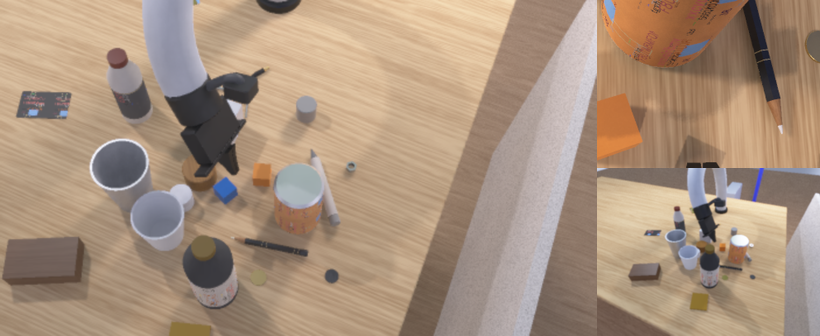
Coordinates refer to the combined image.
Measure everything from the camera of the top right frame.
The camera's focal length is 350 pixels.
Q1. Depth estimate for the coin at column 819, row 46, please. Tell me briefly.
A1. Estimated at 268 mm.

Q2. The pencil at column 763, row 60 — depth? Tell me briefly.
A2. Somewhere near 239 mm.

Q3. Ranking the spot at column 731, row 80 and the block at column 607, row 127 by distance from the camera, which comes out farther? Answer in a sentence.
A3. That's the spot at column 731, row 80.

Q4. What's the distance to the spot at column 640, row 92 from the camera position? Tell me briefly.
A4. 214 mm, roughly.

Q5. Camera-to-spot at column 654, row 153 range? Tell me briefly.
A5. Maybe 207 mm.

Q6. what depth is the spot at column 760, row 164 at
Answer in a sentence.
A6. It's roughly 229 mm from the lens.

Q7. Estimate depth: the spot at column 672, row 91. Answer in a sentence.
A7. That's 222 mm.

